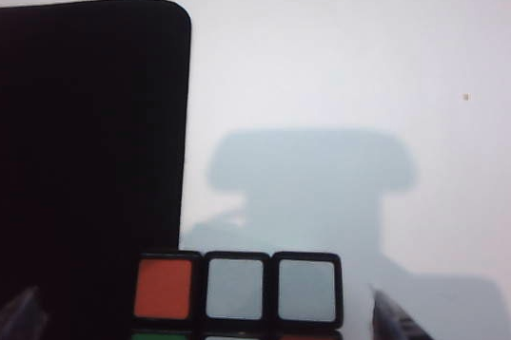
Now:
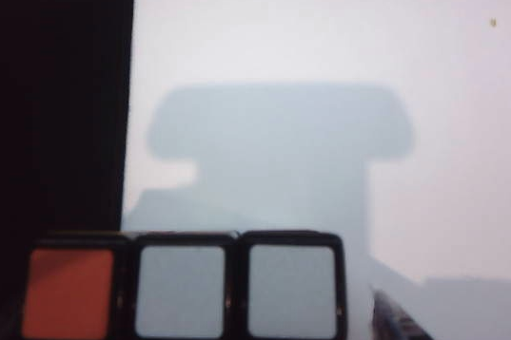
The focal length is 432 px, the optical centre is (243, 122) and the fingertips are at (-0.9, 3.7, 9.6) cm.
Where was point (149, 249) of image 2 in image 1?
[214, 260]
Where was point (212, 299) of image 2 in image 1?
[255, 294]
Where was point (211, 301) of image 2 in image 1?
[254, 295]
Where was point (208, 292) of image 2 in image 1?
[252, 289]
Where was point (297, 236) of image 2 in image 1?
[310, 255]
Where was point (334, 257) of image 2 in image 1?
[334, 269]
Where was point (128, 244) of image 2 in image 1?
[201, 257]
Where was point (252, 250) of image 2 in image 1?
[281, 263]
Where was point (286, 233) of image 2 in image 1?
[303, 253]
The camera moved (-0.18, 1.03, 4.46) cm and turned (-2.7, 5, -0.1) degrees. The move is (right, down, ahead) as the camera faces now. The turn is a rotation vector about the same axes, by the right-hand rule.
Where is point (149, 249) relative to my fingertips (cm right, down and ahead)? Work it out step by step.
Same point in image 1: (214, 260)
Lens distortion: small
Without the rotation = (214, 260) rotated by (2.7, -5, 0.1) degrees = (176, 239)
Disparity in x = 176 - 149 = 27 px
Pixels from centre = 176 - 243 = -67 px
Depth = (focal length × move right - pixels from centre × move ahead) / disparity = (432 × (-0.18) - (-67) × 4.46) / 27 = (-77.76 - (-298.82)) / 27 = 221.06 / 27 = 8.2 cm
Right of the camera = (x - centre x) × depth / focal length = (149 - 243) × 8.2 / 432 = -1.8 cm
Down from the camera = (y - centre y) × depth / focal length = (249 - 122) × 8.2 / 432 = 2.4 cm
From the fingertips = (right, down, depth) - fingertips = (-1.8, 2.4, 8.2) - (-0.9, 3.7, 9.6) = (-0.9, -1.3, -1.4) cm
Between the fingers? no
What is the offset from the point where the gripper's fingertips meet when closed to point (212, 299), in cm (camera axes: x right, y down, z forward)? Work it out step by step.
Same point in image 1: (255, 294)
Lens distortion: small
Without the rotation = (255, 294) rotated by (2.7, -5, 0.1) degrees = (217, 271)
Disparity in y = 271 - 299 = -28 px
Pixels from centre = 271 - 122 = 149 px
Depth = (focal length × move down - pixels from centre × move ahead) / disparity = (432 × 1.03 - 149 × 4.46) / (-28) = (444.96 - 664.54) / (-28) = -219.58 / (-28) = 7.8 cm
Right of the camera = (x - centre x) × depth / focal length = (212 - 243) × 7.8 / 432 = -0.6 cm
Down from the camera = (y - centre y) × depth / focal length = (299 - 122) × 7.8 / 432 = 3.2 cm
From the fingertips = (right, down, depth) - fingertips = (-0.6, 3.2, 7.8) - (-0.9, 3.7, 9.6) = (0.3, -0.5, -1.8) cm
Between the fingers? maybe
